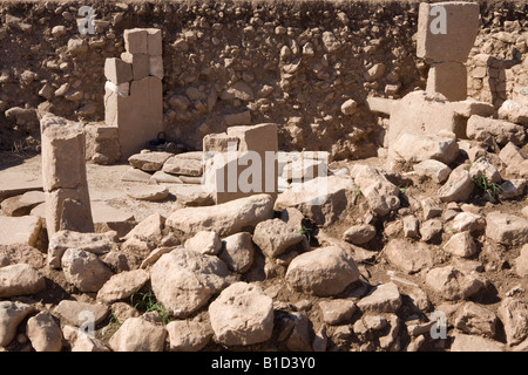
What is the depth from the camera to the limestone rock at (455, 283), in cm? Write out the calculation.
Edges: (425, 274), (479, 291)
Physical size across the view ≈ 37.6 cm
Apparent size = √((479 − 425)² + (291 − 274)²) = 57 px
Focal length ≈ 670 px
Depth = focal length × physical size / apparent size = 670 × 37.6 / 57 = 442.0 cm
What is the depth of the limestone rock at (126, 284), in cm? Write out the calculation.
Edges: (97, 294), (149, 276)
Physical size across the view ≈ 37.3 cm
Apparent size = √((149 − 97)² + (294 − 276)²) = 55 px
Depth = focal length × physical size / apparent size = 670 × 37.3 / 55 = 454.4 cm
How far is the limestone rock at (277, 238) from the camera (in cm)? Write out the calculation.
Edges: (262, 254), (300, 229)
Physical size across the view ≈ 31.8 cm
Apparent size = √((300 − 262)² + (254 − 229)²) = 45 px
Depth = focal length × physical size / apparent size = 670 × 31.8 / 45 = 473.5 cm
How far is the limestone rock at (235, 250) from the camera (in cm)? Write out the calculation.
Edges: (242, 232), (242, 273)
Physical size across the view ≈ 29.1 cm
Apparent size = 273 − 232 = 41 px
Depth = focal length × physical size / apparent size = 670 × 29.1 / 41 = 475.5 cm
